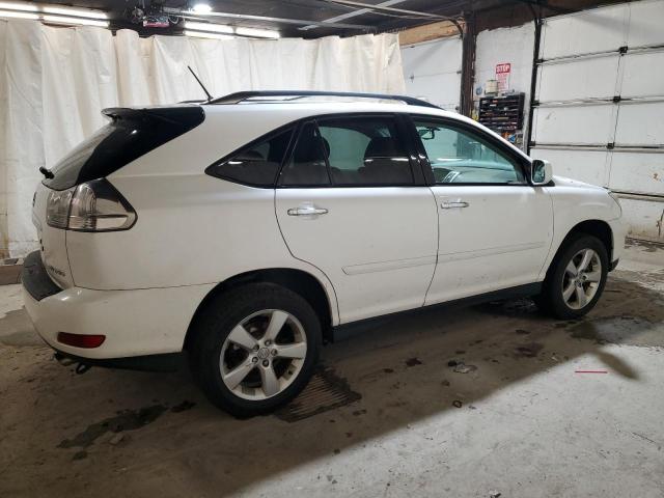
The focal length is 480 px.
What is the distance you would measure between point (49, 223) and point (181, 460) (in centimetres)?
122

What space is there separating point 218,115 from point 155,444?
5.24ft

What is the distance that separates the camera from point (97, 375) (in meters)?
2.91

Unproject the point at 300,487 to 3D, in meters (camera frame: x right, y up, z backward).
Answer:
(-0.13, -1.00, -2.01)

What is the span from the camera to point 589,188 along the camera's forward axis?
3607mm

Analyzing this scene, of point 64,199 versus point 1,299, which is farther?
point 1,299

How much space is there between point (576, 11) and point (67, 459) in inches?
320

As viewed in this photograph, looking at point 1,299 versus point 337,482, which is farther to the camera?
point 1,299

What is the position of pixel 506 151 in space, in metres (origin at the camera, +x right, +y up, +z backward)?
(1.19, 0.66, -3.26)

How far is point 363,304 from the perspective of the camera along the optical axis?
2.66 metres

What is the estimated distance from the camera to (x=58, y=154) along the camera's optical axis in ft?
17.0

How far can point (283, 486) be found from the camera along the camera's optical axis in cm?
202

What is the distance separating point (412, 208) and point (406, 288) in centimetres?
47

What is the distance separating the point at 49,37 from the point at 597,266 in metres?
5.64

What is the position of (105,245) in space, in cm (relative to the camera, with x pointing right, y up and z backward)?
(-93, 1, -196)

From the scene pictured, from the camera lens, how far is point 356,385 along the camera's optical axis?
281cm

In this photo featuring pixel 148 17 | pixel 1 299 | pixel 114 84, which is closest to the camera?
pixel 1 299

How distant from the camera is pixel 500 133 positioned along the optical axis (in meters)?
8.41

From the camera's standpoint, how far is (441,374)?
2943 mm

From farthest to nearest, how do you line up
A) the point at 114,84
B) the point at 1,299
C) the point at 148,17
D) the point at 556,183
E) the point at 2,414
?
the point at 148,17 → the point at 114,84 → the point at 1,299 → the point at 556,183 → the point at 2,414

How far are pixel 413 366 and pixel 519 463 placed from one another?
3.18 ft

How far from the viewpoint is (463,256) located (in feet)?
9.72

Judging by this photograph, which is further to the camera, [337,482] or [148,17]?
[148,17]
